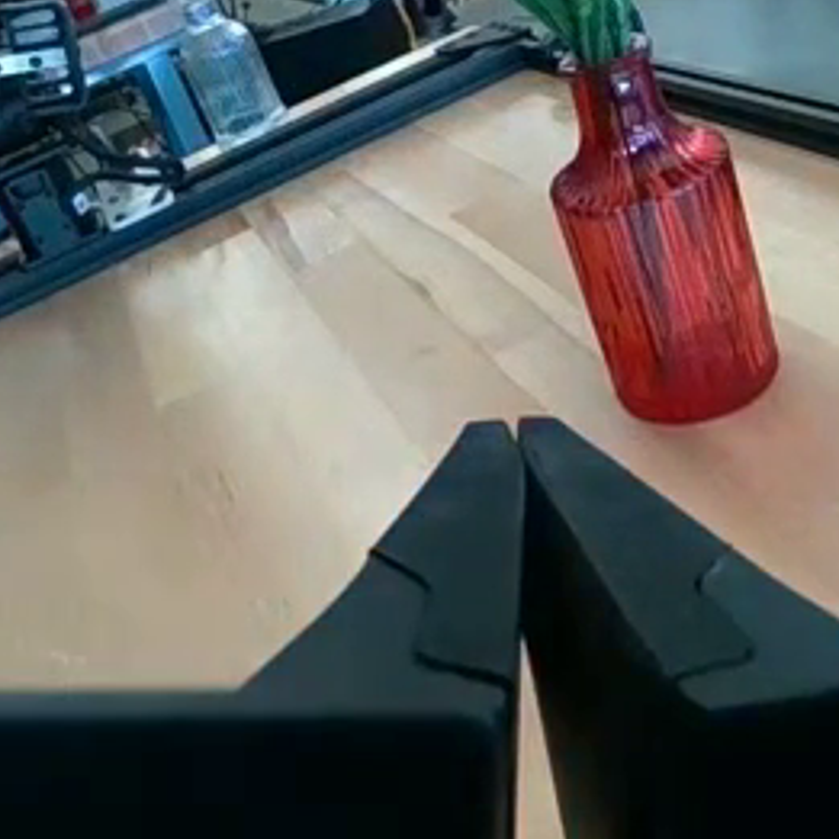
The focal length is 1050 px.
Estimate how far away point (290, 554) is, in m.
0.377
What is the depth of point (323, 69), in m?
2.984
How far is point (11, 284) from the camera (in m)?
0.746
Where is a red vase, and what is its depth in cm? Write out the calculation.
Location: (644, 191)
Endpoints: (605, 67), (716, 413)
Apparent size = √((716 - 605)² + (413 - 67)²) = 363 px
Actual size ≈ 12.5 cm
Distance from the camera = focal length × actual size / apparent size = 1050 × 12.5 / 363 = 36.2 cm
